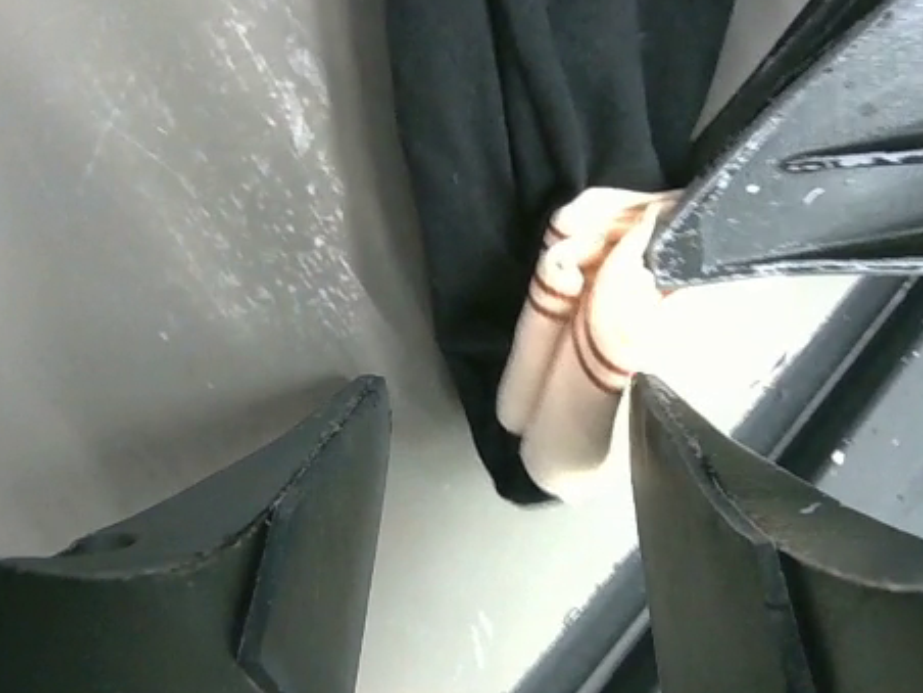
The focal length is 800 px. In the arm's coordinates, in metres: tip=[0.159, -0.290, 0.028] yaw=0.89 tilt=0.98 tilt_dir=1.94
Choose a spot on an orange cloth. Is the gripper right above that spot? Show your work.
Orange cloth: at (593, 301)
Going straight down, the gripper lands at: (505, 394)
Offset right in the image ~ 0.008 m
Offset up in the image ~ 0.018 m
Image right, in the arm's axes = (cos(yaw), sin(yaw)) = (cos(0.89), sin(0.89)) = (0.629, 0.777)
Image up, in the arm's axes = (-sin(yaw), cos(yaw)) = (-0.777, 0.629)
Move = offset right * image right + offset up * image up = 0.008 * (0.629, 0.777) + 0.018 * (-0.777, 0.629) = (-0.009, 0.018) m
New position = tip + move = (0.159, -0.290) + (-0.009, 0.018) = (0.150, -0.272) m
Length of the move = sqrt((-0.009)**2 + 0.018**2) = 0.02012 m
Lined up (within 0.02 m)? 0.02012 >= 0.02, so no
